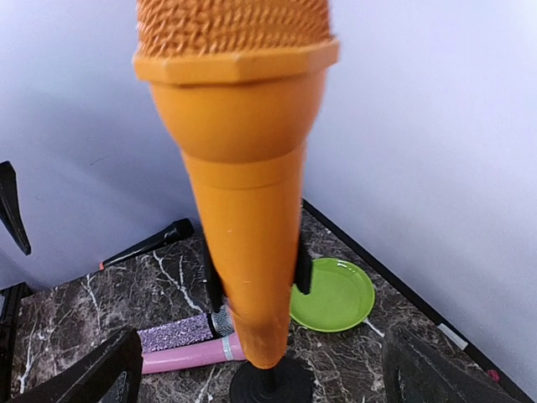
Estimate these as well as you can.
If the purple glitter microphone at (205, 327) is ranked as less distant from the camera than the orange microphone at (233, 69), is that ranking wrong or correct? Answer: wrong
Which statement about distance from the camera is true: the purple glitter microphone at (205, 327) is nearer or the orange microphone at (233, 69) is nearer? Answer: the orange microphone is nearer
